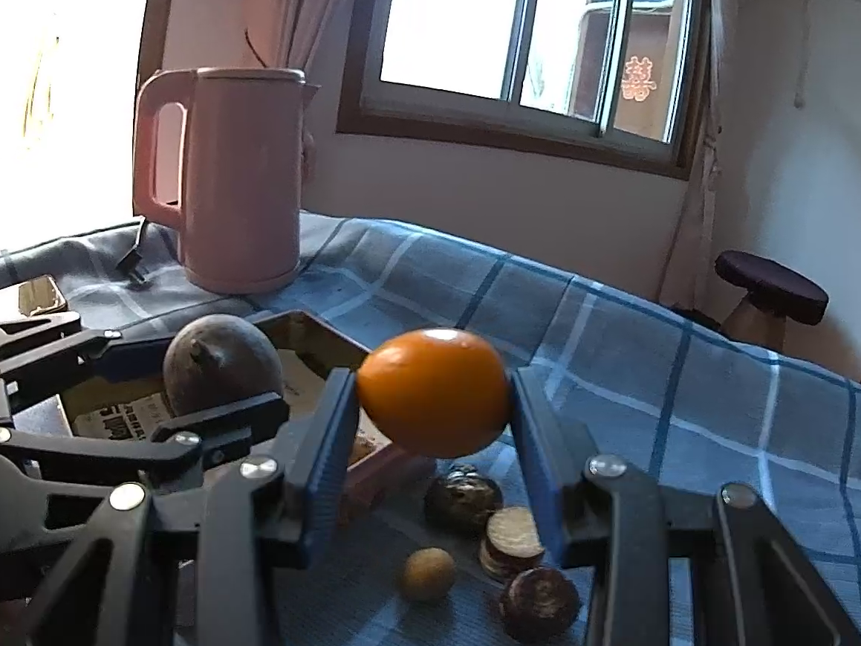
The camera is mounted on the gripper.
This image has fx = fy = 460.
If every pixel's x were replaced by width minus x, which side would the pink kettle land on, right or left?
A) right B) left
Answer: A
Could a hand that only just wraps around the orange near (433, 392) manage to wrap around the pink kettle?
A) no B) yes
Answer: A
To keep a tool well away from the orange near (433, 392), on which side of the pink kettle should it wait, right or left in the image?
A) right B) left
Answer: B
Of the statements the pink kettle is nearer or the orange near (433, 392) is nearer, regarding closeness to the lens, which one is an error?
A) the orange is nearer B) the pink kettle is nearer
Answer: B
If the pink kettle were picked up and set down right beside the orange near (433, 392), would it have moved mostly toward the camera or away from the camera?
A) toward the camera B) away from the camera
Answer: A
